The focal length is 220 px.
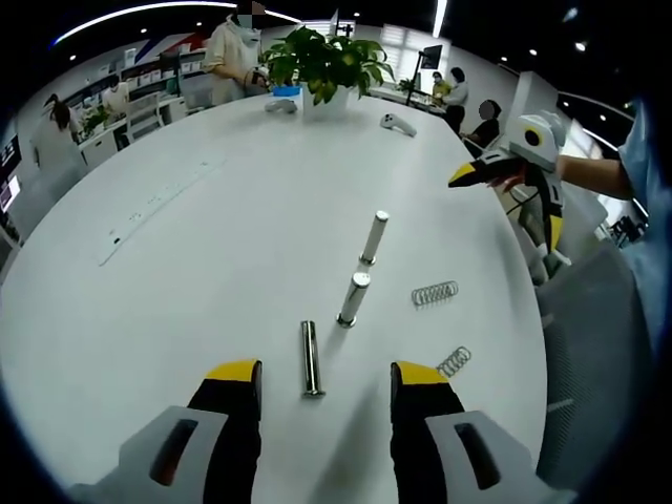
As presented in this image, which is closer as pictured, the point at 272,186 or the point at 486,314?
the point at 486,314

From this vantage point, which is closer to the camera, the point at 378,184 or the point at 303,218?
the point at 303,218

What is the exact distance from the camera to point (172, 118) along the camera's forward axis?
1771 millimetres

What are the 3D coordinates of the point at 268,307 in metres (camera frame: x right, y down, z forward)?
(-0.052, 0.039, 0.179)

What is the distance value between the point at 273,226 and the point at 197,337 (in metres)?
0.15

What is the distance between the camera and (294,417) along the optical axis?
4.87 inches

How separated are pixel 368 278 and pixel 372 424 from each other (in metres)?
0.11

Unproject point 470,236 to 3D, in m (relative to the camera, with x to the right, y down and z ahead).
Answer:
(0.210, -0.036, 0.283)

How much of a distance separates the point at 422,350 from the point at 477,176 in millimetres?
235

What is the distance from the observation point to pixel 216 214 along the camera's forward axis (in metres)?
0.25

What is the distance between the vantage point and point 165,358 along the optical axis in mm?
131

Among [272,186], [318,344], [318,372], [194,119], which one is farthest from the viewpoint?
[194,119]

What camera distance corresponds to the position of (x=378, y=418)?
0.13 m

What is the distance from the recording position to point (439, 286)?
21.1cm

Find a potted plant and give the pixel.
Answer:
(320, 58)

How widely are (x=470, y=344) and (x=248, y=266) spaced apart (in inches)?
9.02

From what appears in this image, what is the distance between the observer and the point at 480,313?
0.20 metres

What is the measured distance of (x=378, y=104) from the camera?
1.11 metres
